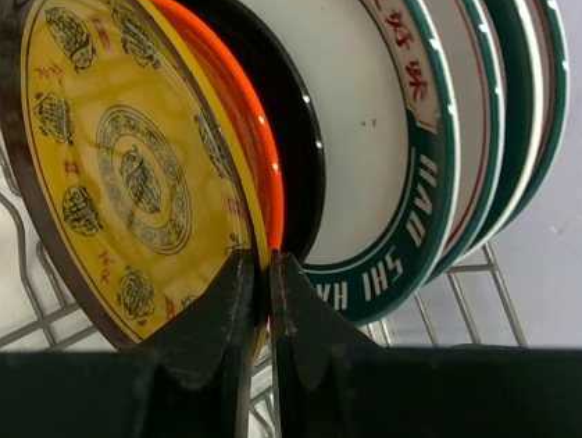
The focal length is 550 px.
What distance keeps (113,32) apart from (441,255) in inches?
5.71

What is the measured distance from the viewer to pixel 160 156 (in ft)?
0.556

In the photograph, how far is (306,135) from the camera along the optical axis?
0.202 metres

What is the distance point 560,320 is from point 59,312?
297 millimetres

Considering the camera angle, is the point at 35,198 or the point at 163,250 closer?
the point at 163,250

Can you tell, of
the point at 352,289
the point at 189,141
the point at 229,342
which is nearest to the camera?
the point at 229,342

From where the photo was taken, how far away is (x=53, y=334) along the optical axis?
0.894 feet

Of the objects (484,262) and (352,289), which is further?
(484,262)

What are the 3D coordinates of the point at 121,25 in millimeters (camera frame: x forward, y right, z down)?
(153, -49, -56)

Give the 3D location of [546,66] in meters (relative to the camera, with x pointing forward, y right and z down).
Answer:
(0.216, 0.100, -0.060)

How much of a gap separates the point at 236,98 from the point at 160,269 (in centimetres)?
6.6

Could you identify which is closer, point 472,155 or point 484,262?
point 472,155

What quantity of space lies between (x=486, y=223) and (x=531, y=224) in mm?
131

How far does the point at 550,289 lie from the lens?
0.351 metres

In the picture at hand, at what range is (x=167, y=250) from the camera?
186 mm

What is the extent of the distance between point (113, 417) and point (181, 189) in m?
0.135

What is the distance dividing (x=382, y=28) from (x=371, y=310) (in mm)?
113

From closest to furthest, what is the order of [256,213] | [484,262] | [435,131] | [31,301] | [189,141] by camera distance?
1. [256,213]
2. [189,141]
3. [435,131]
4. [31,301]
5. [484,262]

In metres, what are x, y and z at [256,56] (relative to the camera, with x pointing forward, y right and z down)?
(0.200, -0.013, -0.061)

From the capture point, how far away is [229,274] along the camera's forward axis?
0.122 metres

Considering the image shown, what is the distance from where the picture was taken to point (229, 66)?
0.178 meters

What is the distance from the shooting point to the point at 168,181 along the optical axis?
171 mm

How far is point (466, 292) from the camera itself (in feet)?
1.259
